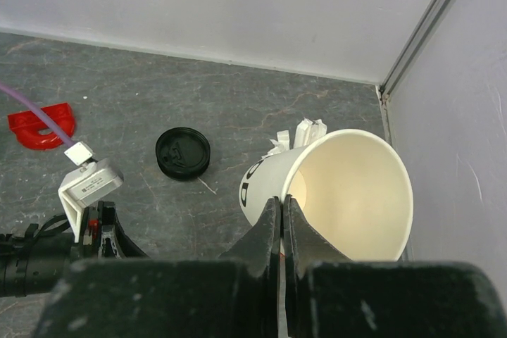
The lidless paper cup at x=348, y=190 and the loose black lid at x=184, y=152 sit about 41.4 cm from each other.
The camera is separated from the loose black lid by 54.5 cm.
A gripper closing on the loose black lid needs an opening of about 9.2 cm.
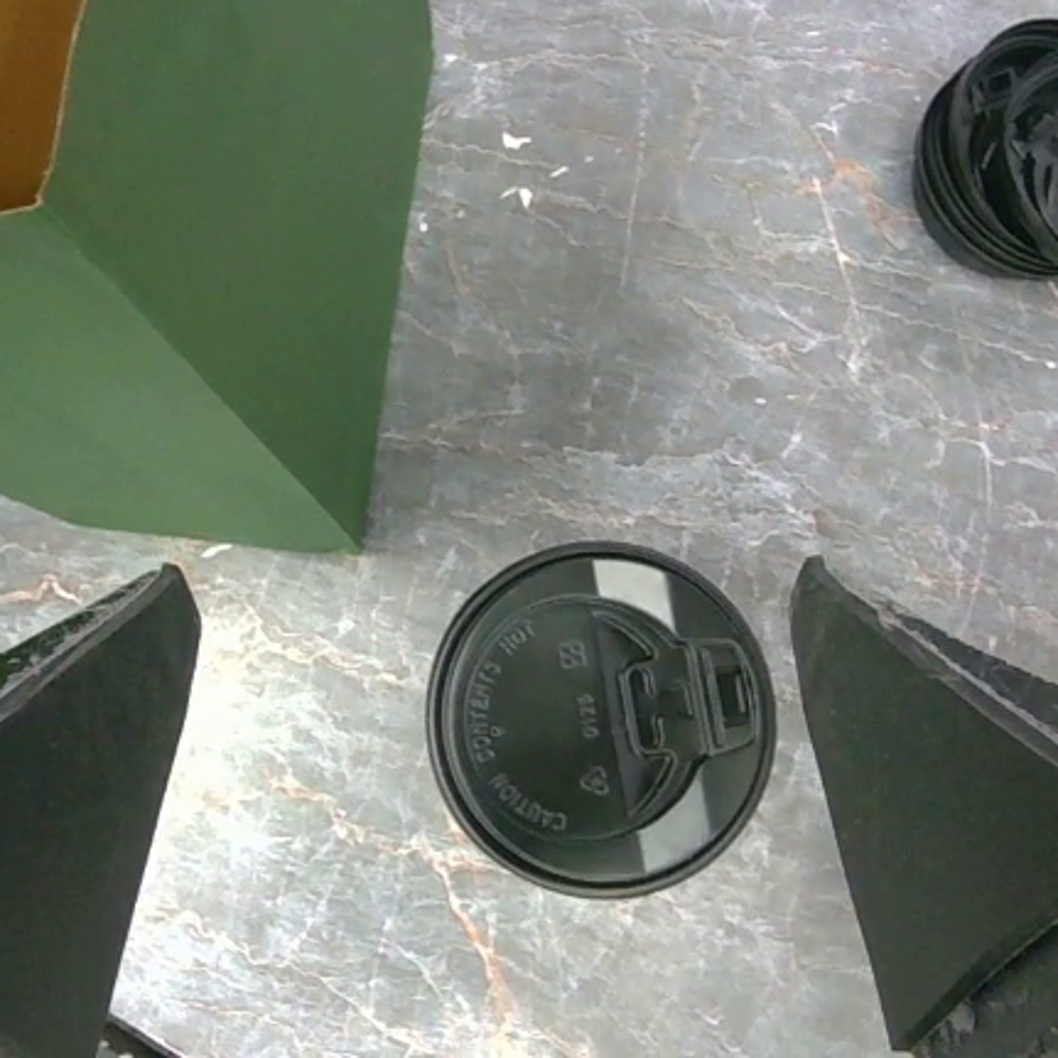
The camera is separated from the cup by 26.3 cm.
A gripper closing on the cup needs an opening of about 8.6 cm.
